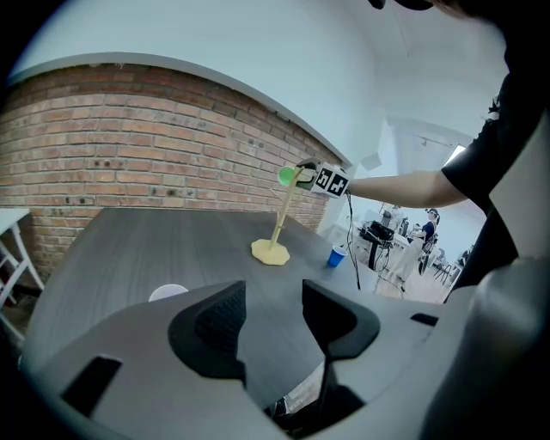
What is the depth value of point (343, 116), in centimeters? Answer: About 88.4 cm
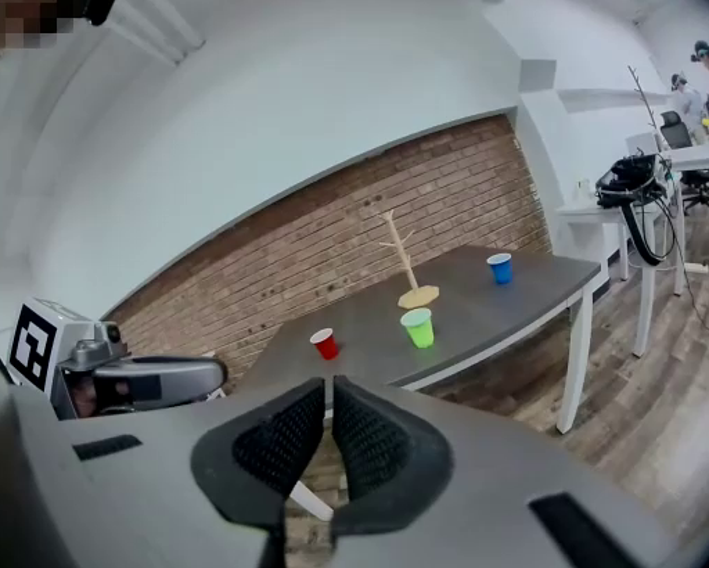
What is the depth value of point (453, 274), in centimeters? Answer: About 86.8 cm
